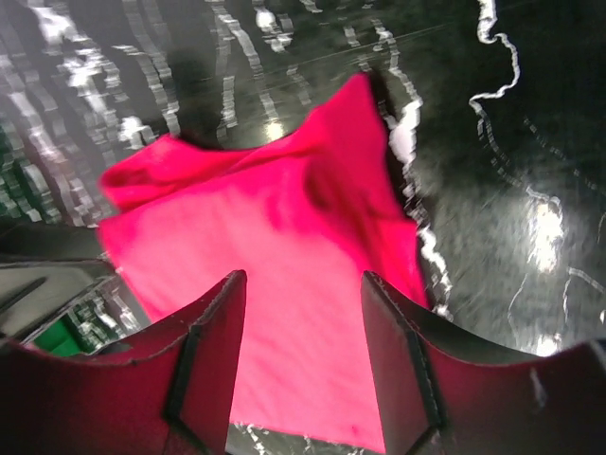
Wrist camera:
I want to know how far the surface at (97, 14) is from the camera. Report lengths in inches.
The depth is 8.7 inches.

How far off is the surface at (363, 213) from whoever took this picture (inches)?
6.6 inches.

between the surface at (564, 145) and the surface at (268, 113) which is further from camera
That would be the surface at (268, 113).

Depth check: which is nearer the camera, the surface at (301, 51) or the surface at (240, 302)?
The nearer one is the surface at (240, 302).

